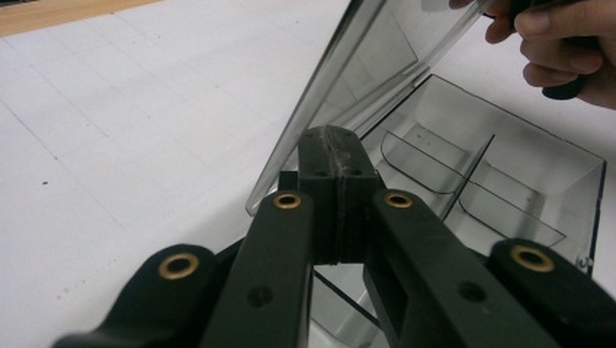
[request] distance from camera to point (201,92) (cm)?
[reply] 25.1 centimetres
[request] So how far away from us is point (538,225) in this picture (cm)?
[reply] 21.4 centimetres
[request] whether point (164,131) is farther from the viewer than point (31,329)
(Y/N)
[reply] Y
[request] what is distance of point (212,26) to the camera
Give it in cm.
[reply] 32.1 centimetres
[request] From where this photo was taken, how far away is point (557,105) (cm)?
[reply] 32.9 centimetres
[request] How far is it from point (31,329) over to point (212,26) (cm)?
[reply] 28.8 centimetres
